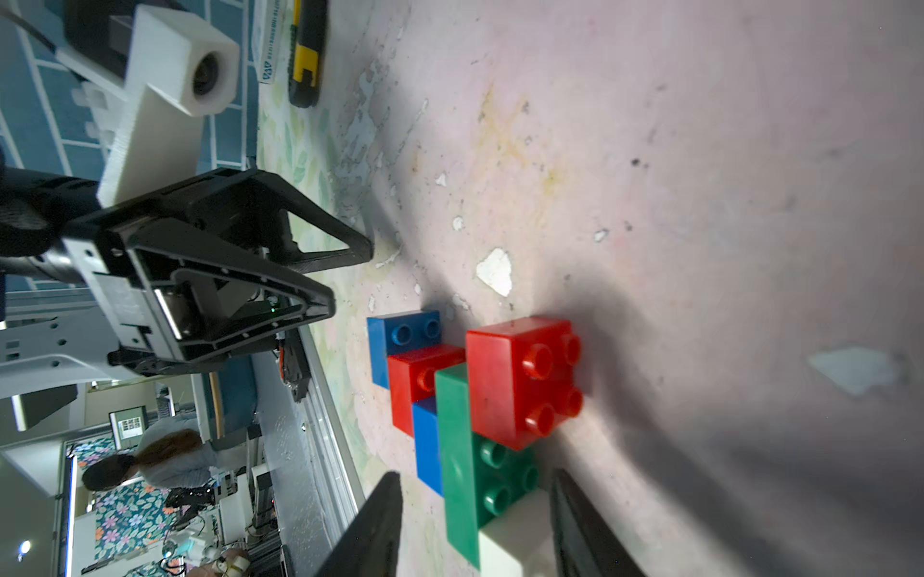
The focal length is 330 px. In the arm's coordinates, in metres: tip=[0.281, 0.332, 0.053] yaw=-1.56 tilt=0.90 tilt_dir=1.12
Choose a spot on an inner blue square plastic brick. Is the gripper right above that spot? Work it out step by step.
Inner blue square plastic brick: at (427, 448)
Going straight down, the gripper lands at: (500, 460)
Gap right in the image: about -0.035 m
Gap up in the image: about -0.010 m, ignoring height (the point only appears above the landing spot because of the viewpoint)
Image right, in the arm's axes = (cos(yaw), sin(yaw)) = (cos(-1.56), sin(-1.56)) = (0.011, -1.000)
Image up, in the arm's axes = (-sin(yaw), cos(yaw)) = (1.000, 0.011)
Move = gap right * image right + gap up * image up = -0.035 * (0.011, -1.000) + (-0.010) * (1.000, 0.011) = (-0.010, 0.035) m
New position = tip + move = (0.281, 0.332) + (-0.010, 0.035) = (0.271, 0.367) m
Distance to move = sqrt((-0.010)^2 + 0.035^2) = 0.036 m
Lined up (within 0.02 m)? 0.036 >= 0.02, so no
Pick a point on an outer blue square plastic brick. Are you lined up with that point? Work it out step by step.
Outer blue square plastic brick: at (401, 332)
Going straight down, the gripper lands at: (500, 460)
Gap right in the image: about -0.066 m
Gap up in the image: about 0.028 m
Image right, in the arm's axes = (cos(yaw), sin(yaw)) = (cos(-1.56), sin(-1.56)) = (0.011, -1.000)
Image up, in the arm's axes = (-sin(yaw), cos(yaw)) = (1.000, 0.011)
Move = gap right * image right + gap up * image up = -0.066 * (0.011, -1.000) + 0.028 * (1.000, 0.011) = (0.027, 0.066) m
New position = tip + move = (0.281, 0.332) + (0.027, 0.066) = (0.308, 0.398) m
Distance to move = sqrt(0.027^2 + 0.066^2) = 0.071 m
Lined up (within 0.02 m)? 0.071 >= 0.02, so no
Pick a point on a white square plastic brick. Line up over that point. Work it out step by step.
White square plastic brick: at (515, 545)
Going straight down, the gripper lands at: (500, 460)
Gap right in the image: about 0.009 m
Gap up in the image: about -0.021 m
Image right, in the arm's axes = (cos(yaw), sin(yaw)) = (cos(-1.56), sin(-1.56)) = (0.011, -1.000)
Image up, in the arm's axes = (-sin(yaw), cos(yaw)) = (1.000, 0.011)
Move = gap right * image right + gap up * image up = 0.009 * (0.011, -1.000) + (-0.021) * (1.000, 0.011) = (-0.021, -0.009) m
New position = tip + move = (0.281, 0.332) + (-0.021, -0.009) = (0.260, 0.323) m
Distance to move = sqrt((-0.021)^2 + (-0.009)^2) = 0.023 m
Lined up already (within 0.02 m)? 0.023 >= 0.02, so no
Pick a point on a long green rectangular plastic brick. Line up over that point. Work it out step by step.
Long green rectangular plastic brick: at (455, 440)
Going straight down, the gripper lands at: (500, 460)
Gap right in the image: about -0.015 m
Gap up in the image: about 0.003 m
Image right, in the arm's axes = (cos(yaw), sin(yaw)) = (cos(-1.56), sin(-1.56)) = (0.011, -1.000)
Image up, in the arm's axes = (-sin(yaw), cos(yaw)) = (1.000, 0.011)
Move = gap right * image right + gap up * image up = -0.015 * (0.011, -1.000) + 0.003 * (1.000, 0.011) = (0.003, 0.015) m
New position = tip + move = (0.281, 0.332) + (0.003, 0.015) = (0.284, 0.347) m
Distance to move = sqrt(0.003^2 + 0.015^2) = 0.015 m
Lined up already (within 0.02 m)? 0.015 < 0.02, so yes
